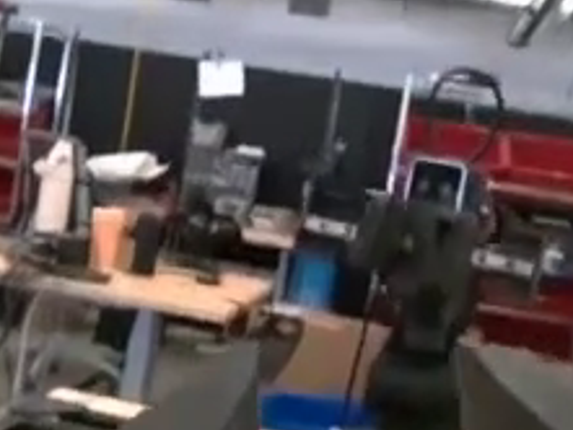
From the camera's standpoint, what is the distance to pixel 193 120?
474.6 cm

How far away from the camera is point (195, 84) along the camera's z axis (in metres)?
4.766

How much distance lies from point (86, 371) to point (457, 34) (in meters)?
2.764

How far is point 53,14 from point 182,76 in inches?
35.51

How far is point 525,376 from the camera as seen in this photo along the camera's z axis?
0.297ft

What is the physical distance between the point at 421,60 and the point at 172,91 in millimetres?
1428

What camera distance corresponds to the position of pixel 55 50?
485.1cm

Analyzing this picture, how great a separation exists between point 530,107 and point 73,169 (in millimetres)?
2947

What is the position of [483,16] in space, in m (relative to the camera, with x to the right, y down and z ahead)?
(1.123, -1.130, 4.815)

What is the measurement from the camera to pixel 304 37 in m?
4.889

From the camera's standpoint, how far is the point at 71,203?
266.5 centimetres

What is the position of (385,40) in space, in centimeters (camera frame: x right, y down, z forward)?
(56.5, -100.3, 485.4)

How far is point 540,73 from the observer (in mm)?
4755

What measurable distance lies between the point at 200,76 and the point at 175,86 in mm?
159

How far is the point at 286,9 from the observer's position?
16.132 ft

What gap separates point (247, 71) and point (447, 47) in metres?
1.147

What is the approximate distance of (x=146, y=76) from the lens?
479.8 centimetres

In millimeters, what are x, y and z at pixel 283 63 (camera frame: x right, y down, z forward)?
(-15, -876, 4894)
